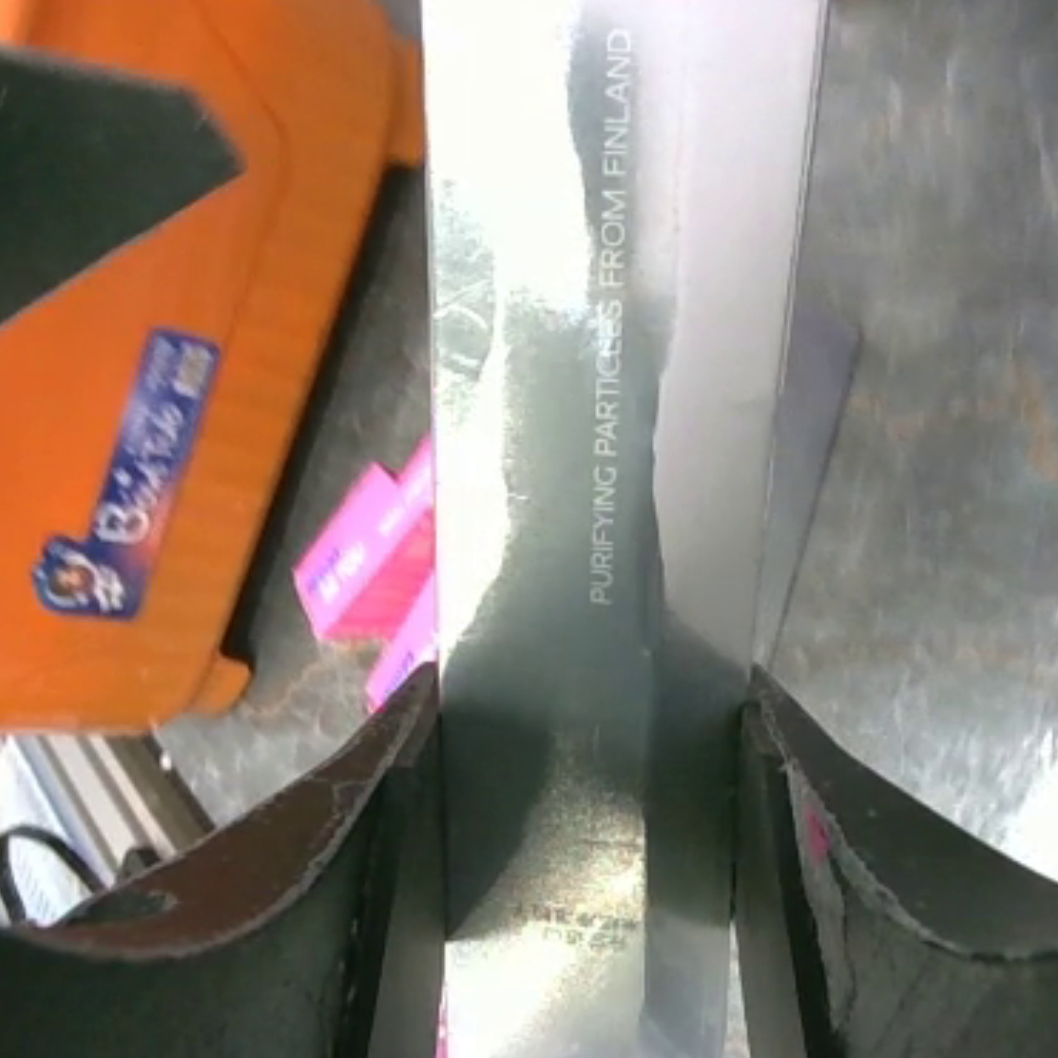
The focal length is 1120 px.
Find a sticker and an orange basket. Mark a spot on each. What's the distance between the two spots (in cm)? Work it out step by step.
Sticker: pixel (95, 574), depth ≈ 43.6 cm
Orange basket: pixel (27, 551), depth ≈ 41.4 cm
Offset in the image plane ≈ 1.8 cm
Depth offset = 43.6 - 41.4 = 2.2 cm
Total distance = √(offset in the image plane² + depth offset²) = √(1.8² + 2.2²) = 2.8 cm
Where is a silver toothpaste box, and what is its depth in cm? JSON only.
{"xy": [623, 1], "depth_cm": 9.9}
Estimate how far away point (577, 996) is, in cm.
13.1
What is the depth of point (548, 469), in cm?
11.5
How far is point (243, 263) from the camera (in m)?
0.42
